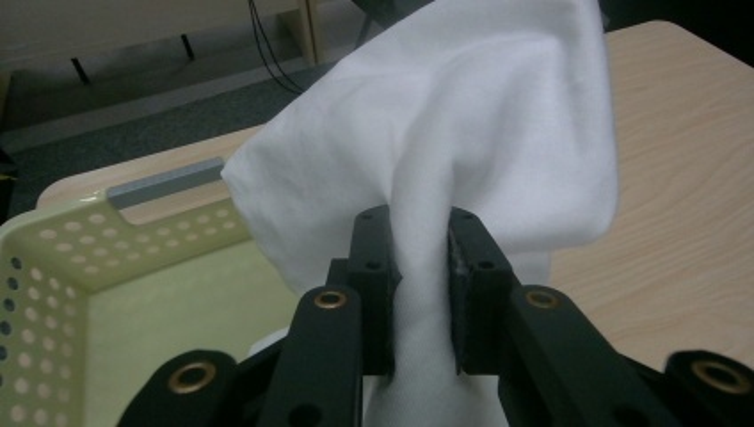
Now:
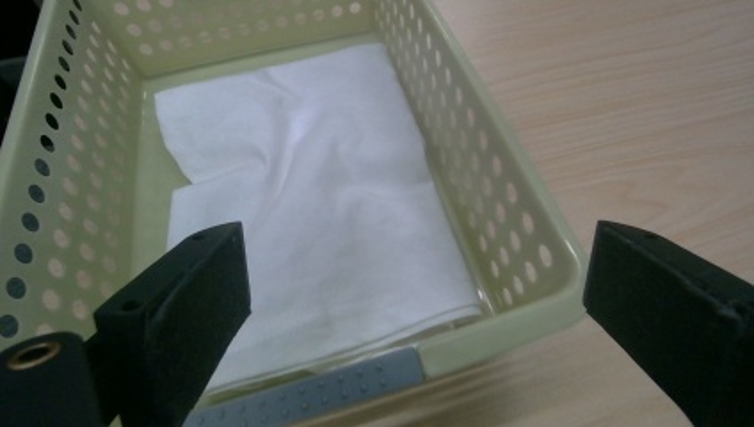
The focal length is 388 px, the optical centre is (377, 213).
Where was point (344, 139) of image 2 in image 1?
hidden
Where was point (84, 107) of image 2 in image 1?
[23, 387]
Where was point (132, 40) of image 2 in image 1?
[77, 266]
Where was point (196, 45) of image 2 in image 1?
[143, 257]
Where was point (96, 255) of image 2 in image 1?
out of view
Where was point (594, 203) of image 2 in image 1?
hidden
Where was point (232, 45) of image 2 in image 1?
[180, 250]
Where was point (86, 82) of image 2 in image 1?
[26, 354]
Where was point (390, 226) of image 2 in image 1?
out of view
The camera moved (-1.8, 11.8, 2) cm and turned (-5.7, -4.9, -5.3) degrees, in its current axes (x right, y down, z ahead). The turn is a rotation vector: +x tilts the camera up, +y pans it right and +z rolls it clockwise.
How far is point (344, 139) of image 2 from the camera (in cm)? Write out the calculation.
Same point in image 1: hidden, so can't triangulate
Depth by eye ≈ 24.1 cm
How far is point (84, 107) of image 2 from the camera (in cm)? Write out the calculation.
Same point in image 1: (23, 387)
Lens distortion: small
With the camera's turn undone = (23, 387) rotated by (5.7, 4.9, 5.3) degrees = (79, 304)
Disparity in y = 304 - 107 = 197 px
Pixels from centre = 304 - 213 = 91 px
Depth = (focal length * move down - pixels from centre * move ahead) / disparity = (388 * 11.8 - 91 * 2) / 197 = (4578.4 - 182) / 197 = 4396.4 / 197 = 22.3 cm
